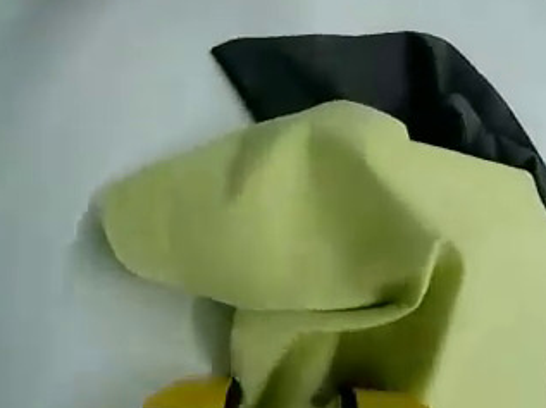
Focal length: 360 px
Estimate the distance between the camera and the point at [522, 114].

30.0 centimeters

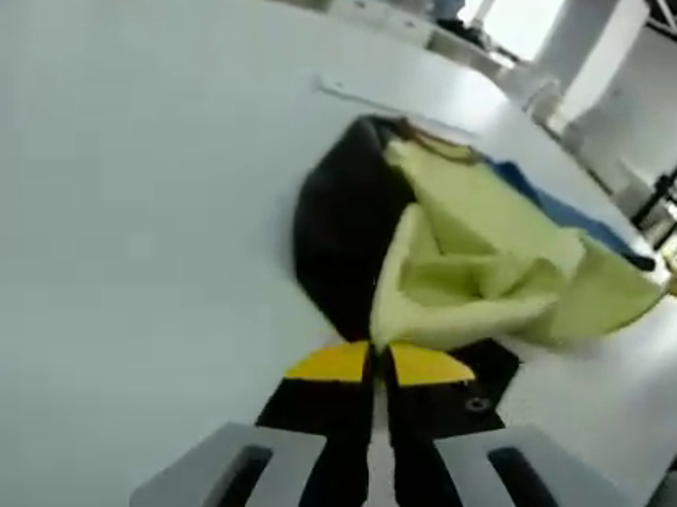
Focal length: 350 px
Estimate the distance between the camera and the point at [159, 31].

38.1 centimeters

